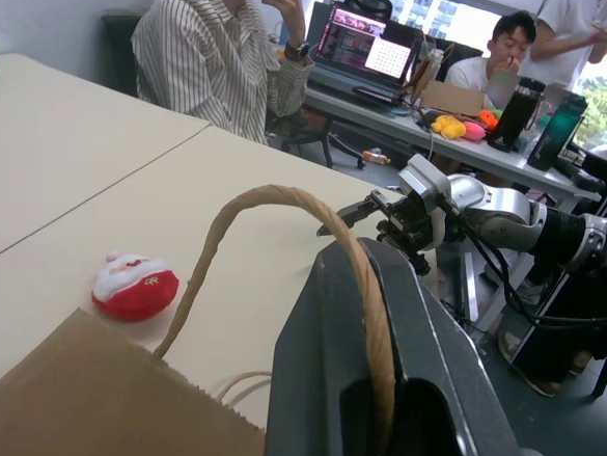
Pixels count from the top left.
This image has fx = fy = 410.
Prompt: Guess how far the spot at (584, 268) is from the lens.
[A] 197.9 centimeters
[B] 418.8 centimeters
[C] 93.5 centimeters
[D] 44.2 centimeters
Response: [D] 44.2 centimeters

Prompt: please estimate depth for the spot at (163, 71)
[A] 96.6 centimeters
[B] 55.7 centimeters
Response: [A] 96.6 centimeters

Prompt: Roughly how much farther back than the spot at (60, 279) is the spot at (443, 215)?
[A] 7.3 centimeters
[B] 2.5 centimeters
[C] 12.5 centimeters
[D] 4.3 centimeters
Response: [A] 7.3 centimeters

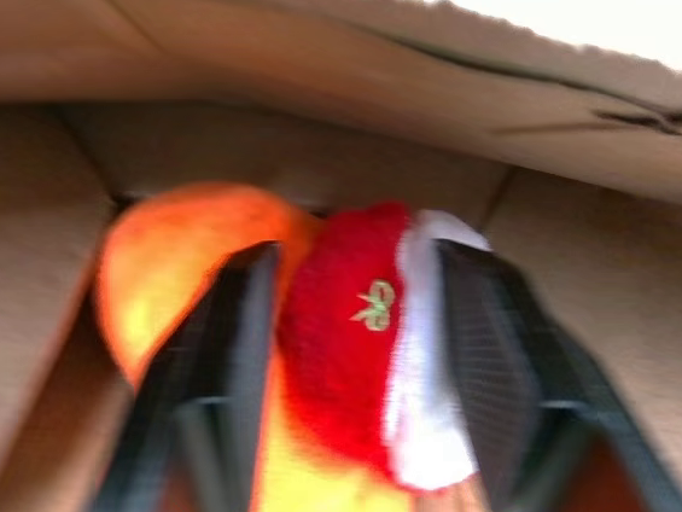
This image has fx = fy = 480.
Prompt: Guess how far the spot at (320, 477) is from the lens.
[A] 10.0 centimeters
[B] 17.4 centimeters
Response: [A] 10.0 centimeters

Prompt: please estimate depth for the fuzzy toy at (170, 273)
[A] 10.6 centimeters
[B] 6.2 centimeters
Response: [A] 10.6 centimeters

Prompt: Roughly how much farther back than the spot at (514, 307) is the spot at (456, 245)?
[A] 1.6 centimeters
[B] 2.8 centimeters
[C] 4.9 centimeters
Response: [B] 2.8 centimeters

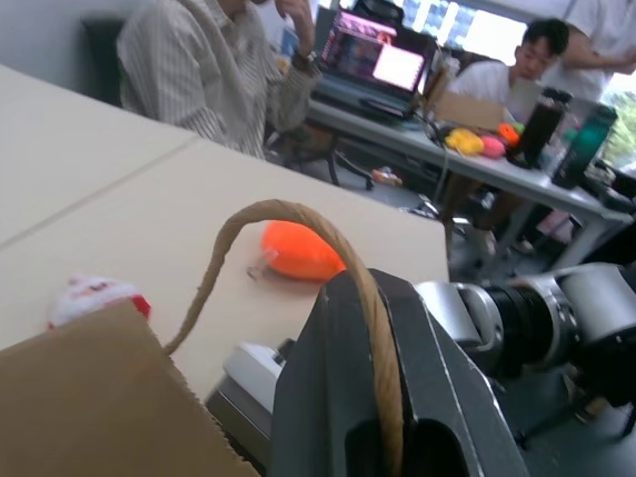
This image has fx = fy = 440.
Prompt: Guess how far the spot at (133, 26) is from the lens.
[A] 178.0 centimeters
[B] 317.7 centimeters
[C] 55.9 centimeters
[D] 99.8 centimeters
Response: [D] 99.8 centimeters

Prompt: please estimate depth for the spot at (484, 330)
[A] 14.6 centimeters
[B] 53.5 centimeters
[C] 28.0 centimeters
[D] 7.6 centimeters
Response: [C] 28.0 centimeters

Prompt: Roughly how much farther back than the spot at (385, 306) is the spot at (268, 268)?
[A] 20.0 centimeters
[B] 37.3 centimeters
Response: [B] 37.3 centimeters

